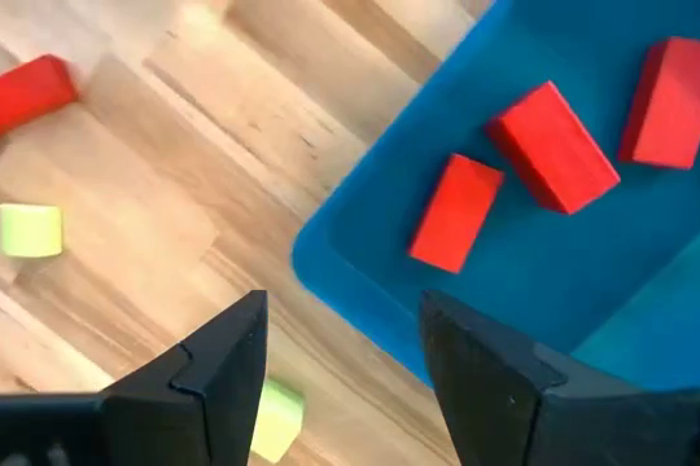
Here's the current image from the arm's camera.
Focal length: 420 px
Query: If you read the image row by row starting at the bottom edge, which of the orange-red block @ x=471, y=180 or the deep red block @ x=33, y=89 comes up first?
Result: the orange-red block
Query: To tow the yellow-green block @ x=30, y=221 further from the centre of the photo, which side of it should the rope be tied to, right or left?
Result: left
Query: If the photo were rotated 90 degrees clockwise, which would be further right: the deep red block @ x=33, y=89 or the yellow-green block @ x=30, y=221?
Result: the deep red block
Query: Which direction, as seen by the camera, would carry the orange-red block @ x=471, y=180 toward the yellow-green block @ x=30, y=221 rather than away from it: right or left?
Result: left
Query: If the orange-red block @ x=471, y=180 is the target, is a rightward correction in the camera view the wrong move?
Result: no
